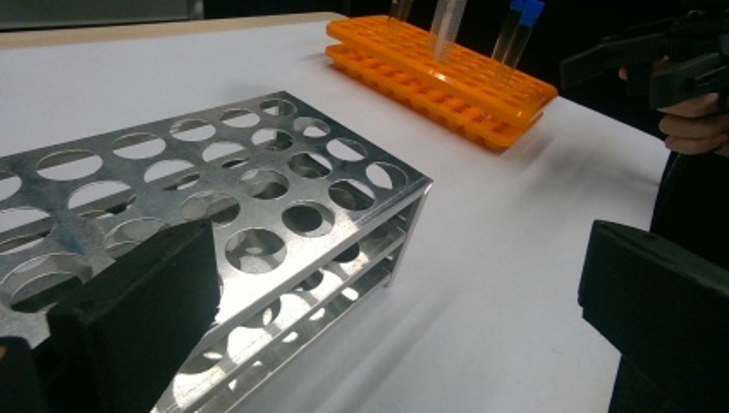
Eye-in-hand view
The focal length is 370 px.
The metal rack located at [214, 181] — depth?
Approximately 13.7 centimetres.
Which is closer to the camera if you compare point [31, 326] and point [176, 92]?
Point [31, 326].
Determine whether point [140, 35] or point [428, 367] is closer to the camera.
Point [428, 367].
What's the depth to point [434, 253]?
Approximately 24.1 centimetres.
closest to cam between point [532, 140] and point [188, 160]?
Point [188, 160].
